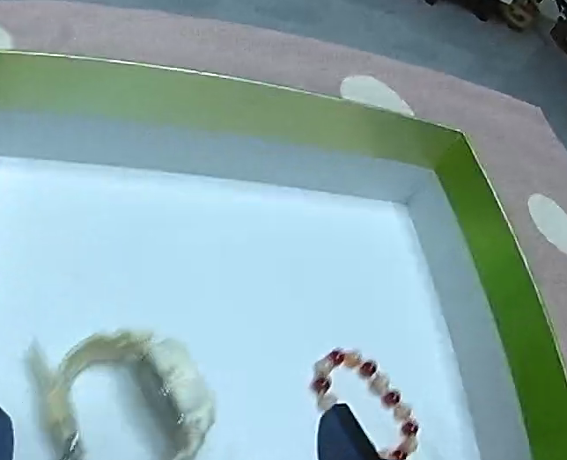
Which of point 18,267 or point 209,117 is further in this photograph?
point 209,117

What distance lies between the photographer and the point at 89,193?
272mm

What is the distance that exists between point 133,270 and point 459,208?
0.640ft

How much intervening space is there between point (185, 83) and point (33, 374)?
0.15 metres

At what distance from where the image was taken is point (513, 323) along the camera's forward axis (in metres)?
0.27

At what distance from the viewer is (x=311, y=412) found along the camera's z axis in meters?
0.25

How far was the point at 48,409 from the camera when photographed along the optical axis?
18.3 cm

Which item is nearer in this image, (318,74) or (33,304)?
(33,304)

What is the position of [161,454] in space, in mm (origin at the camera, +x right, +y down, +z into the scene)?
(-48, 94, 208)

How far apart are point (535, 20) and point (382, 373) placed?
110.90 inches

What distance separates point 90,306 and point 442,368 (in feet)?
0.65

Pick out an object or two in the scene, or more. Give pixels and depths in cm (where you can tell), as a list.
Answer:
- green box (511, 277): 27.4 cm
- cream bracelet (133, 418)
- red-and-peach bead bracelet (371, 405)

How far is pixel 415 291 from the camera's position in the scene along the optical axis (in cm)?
32.6

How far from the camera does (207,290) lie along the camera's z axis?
0.874ft

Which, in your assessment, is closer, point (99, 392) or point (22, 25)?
point (99, 392)

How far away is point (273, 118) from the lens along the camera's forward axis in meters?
0.28

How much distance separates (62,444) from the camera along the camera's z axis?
17.9cm

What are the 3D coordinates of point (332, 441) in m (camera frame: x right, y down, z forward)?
(0.012, 0.045, 0.110)
